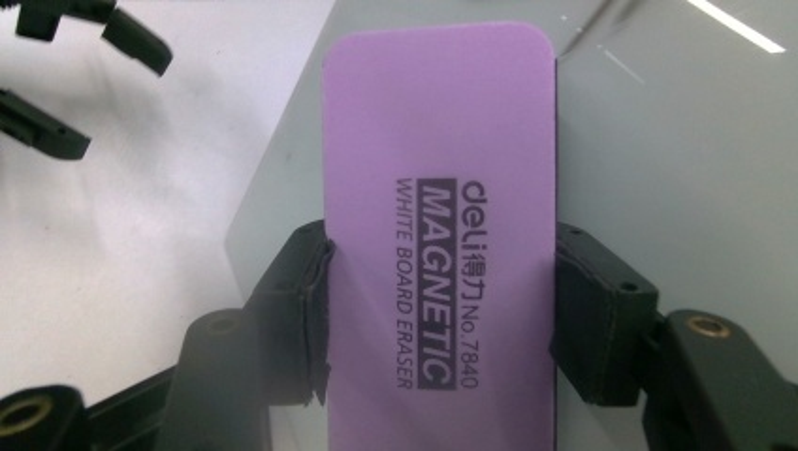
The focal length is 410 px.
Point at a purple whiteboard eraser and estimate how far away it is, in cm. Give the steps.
Position in the image: (439, 93)
Edge pixels: (330, 236), (554, 236)
Size in pixels = 554 − 330 = 224 px
True size ≈ 4.8 cm
Depth = focal length × true size / size in pixels = 410 × 4.8 / 224 = 8.8 cm
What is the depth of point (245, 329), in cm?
6.6
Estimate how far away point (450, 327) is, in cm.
8.7
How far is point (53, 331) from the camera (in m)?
0.207
